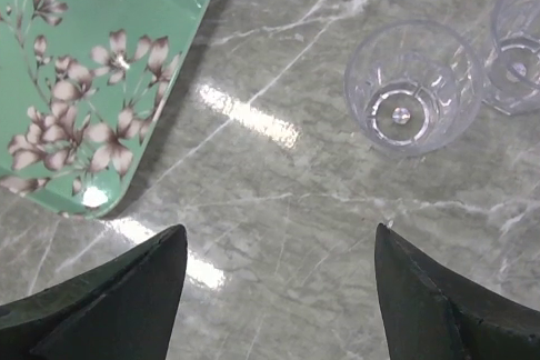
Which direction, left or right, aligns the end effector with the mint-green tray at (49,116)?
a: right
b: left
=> b
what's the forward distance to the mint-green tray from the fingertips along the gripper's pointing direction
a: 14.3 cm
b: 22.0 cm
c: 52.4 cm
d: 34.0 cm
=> b
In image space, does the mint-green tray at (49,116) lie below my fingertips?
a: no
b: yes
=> a
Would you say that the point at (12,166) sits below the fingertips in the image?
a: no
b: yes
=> a
